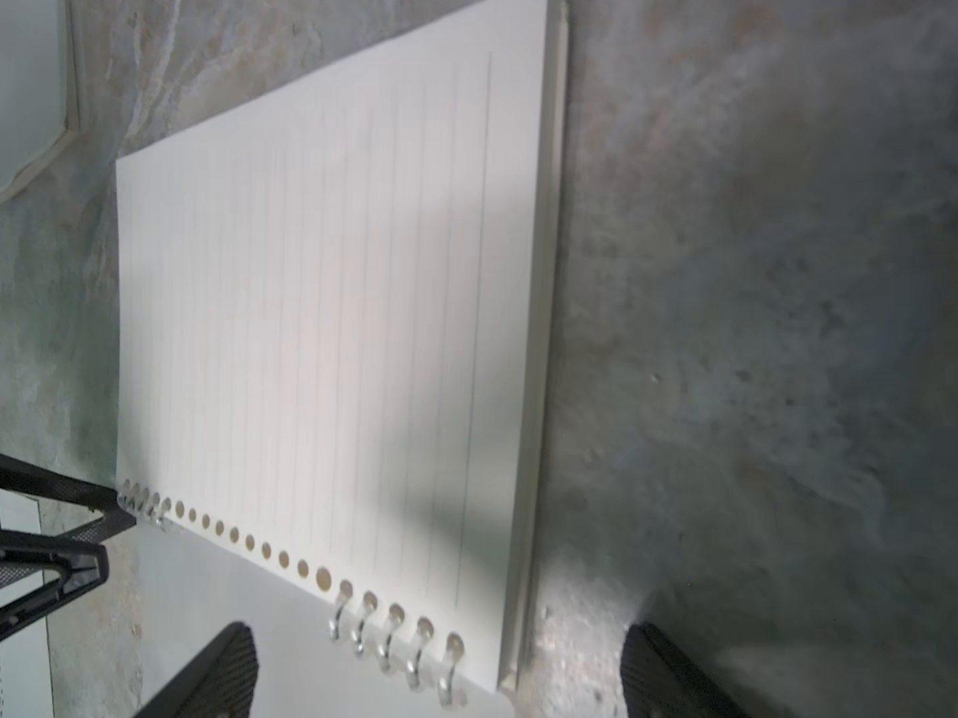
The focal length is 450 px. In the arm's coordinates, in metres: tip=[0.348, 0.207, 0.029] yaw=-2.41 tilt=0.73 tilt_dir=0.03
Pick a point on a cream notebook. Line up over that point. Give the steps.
Cream notebook: at (338, 226)
Going straight down, the gripper lands at: (492, 601)
Gap right in the image: about -0.050 m
Gap up in the image: about 0.099 m
Image right, in the arm's axes = (cos(yaw), sin(yaw)) = (cos(-2.41), sin(-2.41)) = (-0.744, -0.668)
Image up, in the arm's axes = (-sin(yaw), cos(yaw)) = (0.668, -0.744)
Move = gap right * image right + gap up * image up = -0.050 * (-0.744, -0.668) + 0.099 * (0.668, -0.744) = (0.103, -0.040) m
Target = tip + move = (0.348, 0.207) + (0.103, -0.040) = (0.451, 0.167) m
Distance to move = sqrt(0.103^2 + (-0.040)^2) = 0.110 m
Lined up to begin with (within 0.02 m)? 0.110 >= 0.02, so no
